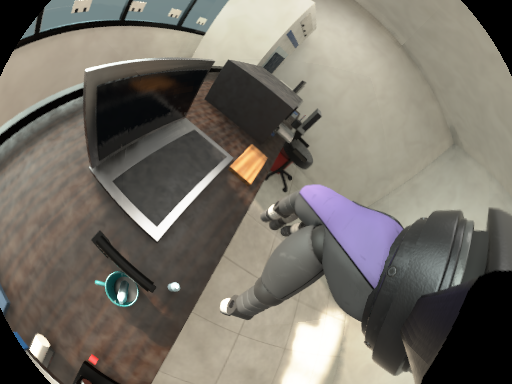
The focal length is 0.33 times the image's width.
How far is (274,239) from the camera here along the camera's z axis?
1.946 meters

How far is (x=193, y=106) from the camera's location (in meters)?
0.908

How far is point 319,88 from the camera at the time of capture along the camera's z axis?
231.0 cm

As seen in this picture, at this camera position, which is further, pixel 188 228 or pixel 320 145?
pixel 320 145

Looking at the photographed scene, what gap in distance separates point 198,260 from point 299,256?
0.501m

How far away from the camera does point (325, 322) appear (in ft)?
5.394

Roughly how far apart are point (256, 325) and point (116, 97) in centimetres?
178.7

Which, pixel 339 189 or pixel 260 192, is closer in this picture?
pixel 260 192

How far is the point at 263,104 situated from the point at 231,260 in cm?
132.2

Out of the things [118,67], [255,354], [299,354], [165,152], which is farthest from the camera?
[299,354]

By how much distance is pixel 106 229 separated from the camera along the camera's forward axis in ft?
1.154

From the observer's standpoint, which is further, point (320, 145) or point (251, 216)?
point (320, 145)

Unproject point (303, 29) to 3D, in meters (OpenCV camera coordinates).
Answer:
(0.563, -1.926, 1.288)

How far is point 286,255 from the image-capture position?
80 mm

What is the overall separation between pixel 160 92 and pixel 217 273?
137.6 centimetres

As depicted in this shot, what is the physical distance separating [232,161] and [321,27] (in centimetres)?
282.6

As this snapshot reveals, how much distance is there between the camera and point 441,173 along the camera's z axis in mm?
1747

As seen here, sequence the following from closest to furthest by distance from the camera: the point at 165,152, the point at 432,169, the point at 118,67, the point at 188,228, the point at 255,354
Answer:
the point at 118,67 → the point at 188,228 → the point at 165,152 → the point at 255,354 → the point at 432,169

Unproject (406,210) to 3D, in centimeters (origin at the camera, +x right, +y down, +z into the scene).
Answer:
(274.7, 33.8, 221.6)

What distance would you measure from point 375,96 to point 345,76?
0.608 meters

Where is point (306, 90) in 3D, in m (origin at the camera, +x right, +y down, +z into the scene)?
(0.849, -1.707, 2.407)

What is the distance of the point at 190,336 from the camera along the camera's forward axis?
2.895ft

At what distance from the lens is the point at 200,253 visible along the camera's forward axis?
509 mm
